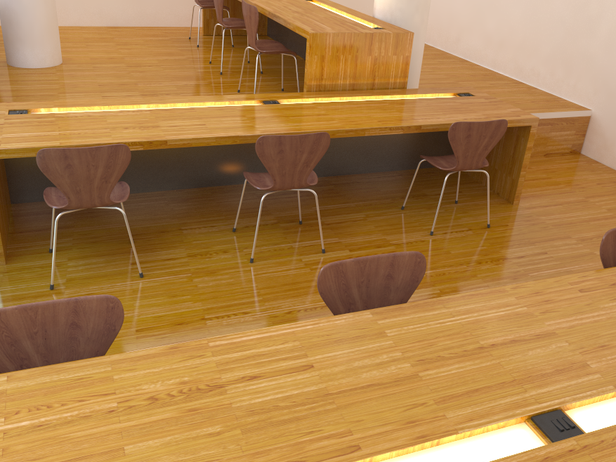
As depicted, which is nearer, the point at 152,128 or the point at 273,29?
the point at 152,128

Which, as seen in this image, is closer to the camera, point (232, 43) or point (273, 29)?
point (232, 43)

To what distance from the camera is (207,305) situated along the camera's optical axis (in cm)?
291

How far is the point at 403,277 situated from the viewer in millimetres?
2064

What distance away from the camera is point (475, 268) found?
337 centimetres

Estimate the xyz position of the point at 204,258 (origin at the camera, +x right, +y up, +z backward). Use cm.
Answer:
(-54, -14, -329)

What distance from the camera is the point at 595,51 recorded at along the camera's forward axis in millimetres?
4979

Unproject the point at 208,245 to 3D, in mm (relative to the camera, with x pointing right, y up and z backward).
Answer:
(-541, -79, -3413)

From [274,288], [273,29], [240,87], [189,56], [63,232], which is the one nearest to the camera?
[274,288]

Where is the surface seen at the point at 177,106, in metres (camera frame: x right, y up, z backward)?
(-0.77, 0.74, -3.68)

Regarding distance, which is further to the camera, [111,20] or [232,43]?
[111,20]

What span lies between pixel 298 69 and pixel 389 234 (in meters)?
2.54

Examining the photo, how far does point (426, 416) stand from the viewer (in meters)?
1.50

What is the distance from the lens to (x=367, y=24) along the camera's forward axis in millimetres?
4492

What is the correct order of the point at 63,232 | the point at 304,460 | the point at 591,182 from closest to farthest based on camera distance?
the point at 304,460
the point at 63,232
the point at 591,182

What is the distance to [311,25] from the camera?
13.7 ft

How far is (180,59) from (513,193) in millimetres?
3249

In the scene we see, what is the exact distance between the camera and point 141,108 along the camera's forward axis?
3606 mm

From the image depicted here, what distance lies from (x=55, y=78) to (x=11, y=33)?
1.82 ft

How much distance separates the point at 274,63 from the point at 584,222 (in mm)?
3157

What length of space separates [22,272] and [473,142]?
8.10ft

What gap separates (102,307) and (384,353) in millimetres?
784

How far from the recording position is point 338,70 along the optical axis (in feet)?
13.5
